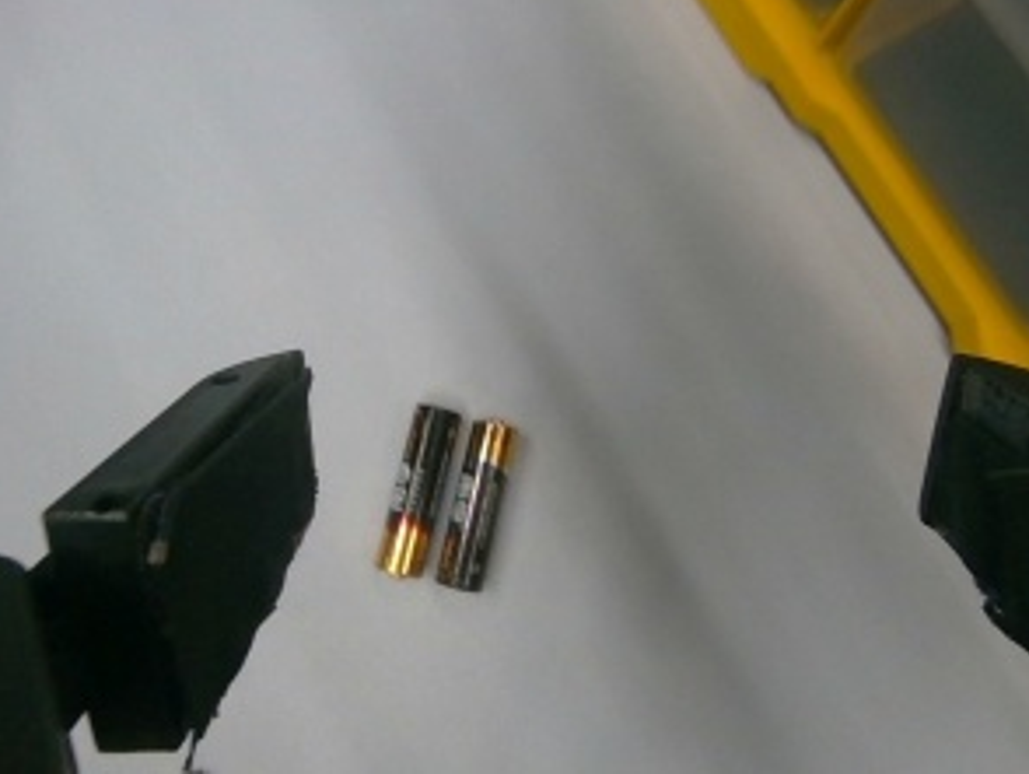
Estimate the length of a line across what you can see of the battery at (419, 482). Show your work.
Actual size ≈ 5.1 cm
Edge pixels: (397, 576), (438, 406)
Size in pixels = √((438 - 397)² + (576 - 406)²) = 175 px
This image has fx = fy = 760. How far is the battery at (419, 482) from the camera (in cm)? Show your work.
Depth = focal length · actual size / size in pixels = 760 · 5.1 / 175 = 22.1 cm
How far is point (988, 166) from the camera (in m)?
0.211
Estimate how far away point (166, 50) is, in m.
0.257
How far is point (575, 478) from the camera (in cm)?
23.6
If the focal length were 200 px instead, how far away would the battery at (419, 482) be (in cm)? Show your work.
Depth = focal length · actual size / size in pixels = 200 · 5.1 / 175 = 5.8 cm
